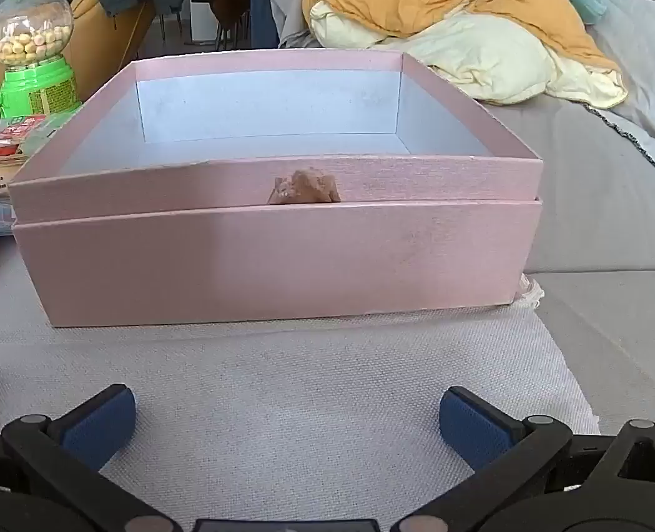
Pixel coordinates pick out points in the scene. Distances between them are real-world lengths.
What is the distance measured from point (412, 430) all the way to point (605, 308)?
11.03 inches

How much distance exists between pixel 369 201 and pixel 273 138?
0.192 m

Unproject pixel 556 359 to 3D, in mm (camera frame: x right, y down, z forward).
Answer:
(92, 37, 168)

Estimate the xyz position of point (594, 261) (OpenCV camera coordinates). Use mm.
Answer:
(258, -6, 396)

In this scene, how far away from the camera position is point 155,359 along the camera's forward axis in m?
0.161

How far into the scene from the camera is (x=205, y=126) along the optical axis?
32.0 cm

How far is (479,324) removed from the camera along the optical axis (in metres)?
0.184

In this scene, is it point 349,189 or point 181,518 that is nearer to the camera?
point 181,518

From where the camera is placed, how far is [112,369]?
155 millimetres

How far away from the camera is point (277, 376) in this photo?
0.521ft

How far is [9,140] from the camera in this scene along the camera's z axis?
0.246 meters

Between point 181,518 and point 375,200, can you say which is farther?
point 375,200

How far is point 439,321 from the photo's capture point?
185 mm

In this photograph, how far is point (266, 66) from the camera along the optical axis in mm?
304

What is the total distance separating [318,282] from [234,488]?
80 millimetres

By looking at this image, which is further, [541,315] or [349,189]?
[541,315]

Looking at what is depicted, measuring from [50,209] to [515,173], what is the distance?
16.5 centimetres

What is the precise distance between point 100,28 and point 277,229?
4.822ft

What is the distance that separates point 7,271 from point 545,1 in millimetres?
930

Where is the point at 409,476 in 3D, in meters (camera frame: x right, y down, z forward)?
(0.026, 0.064, 0.130)

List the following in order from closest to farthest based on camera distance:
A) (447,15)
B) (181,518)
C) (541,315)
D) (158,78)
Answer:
(181,518)
(158,78)
(541,315)
(447,15)

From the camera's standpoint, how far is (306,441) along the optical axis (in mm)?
139

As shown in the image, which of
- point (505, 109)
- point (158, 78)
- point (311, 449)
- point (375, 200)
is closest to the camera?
point (311, 449)
